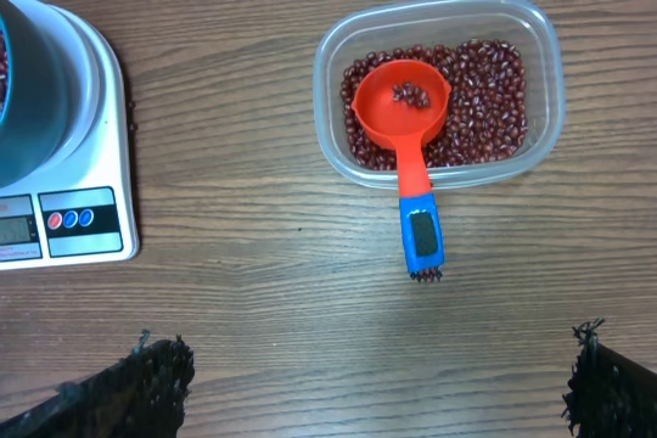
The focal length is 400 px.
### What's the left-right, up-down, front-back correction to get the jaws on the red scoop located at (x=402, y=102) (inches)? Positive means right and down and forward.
[0.4, -1.0, 9.2]

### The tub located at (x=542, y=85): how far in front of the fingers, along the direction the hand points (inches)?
7.9

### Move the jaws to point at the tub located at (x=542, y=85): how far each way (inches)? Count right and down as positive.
[4.0, -1.7]

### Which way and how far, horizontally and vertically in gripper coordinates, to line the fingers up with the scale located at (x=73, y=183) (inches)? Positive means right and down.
[-10.3, 1.5]

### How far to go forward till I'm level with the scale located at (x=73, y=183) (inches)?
9.2

